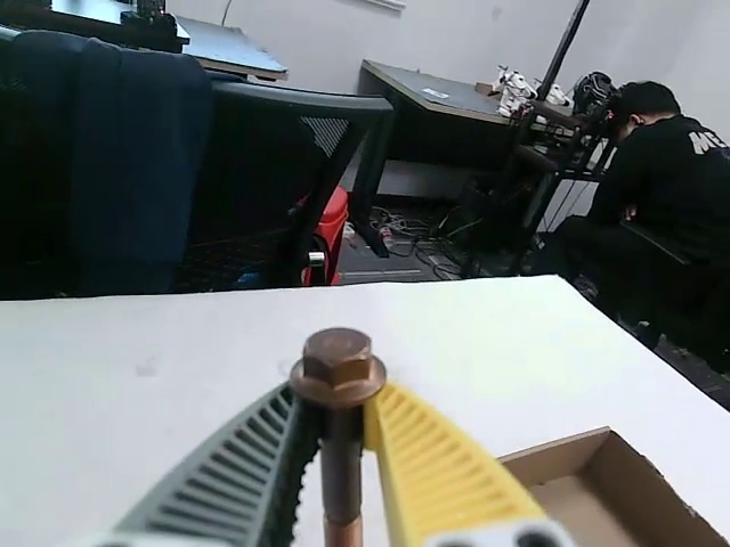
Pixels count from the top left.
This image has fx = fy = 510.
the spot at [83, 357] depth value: 48.5 cm
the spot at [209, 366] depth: 51.1 cm
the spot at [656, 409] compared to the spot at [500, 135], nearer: The spot at [656, 409]
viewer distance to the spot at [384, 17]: 238.2 cm
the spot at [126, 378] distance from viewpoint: 47.3 cm
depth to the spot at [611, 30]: 263.8 cm
